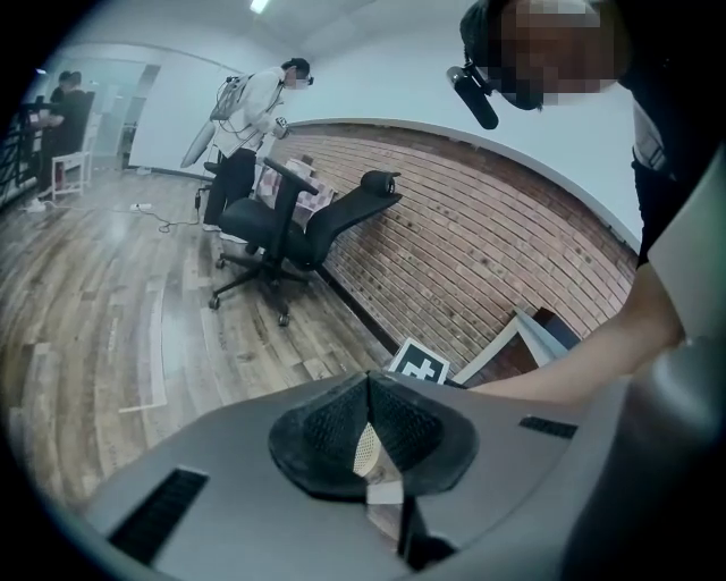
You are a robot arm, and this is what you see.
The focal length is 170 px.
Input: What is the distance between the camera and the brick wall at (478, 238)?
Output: approximately 0.83 m
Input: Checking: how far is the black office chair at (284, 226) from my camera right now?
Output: approximately 0.64 m
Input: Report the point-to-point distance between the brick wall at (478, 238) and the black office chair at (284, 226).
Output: approximately 0.97 m
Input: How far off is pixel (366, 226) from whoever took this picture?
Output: approximately 1.28 m
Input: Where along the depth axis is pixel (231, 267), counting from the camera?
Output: approximately 1.05 m
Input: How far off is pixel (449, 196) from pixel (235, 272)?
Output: approximately 1.48 m
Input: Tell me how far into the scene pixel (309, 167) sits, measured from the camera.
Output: approximately 1.57 m
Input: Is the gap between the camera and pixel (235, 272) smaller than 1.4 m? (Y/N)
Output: Y
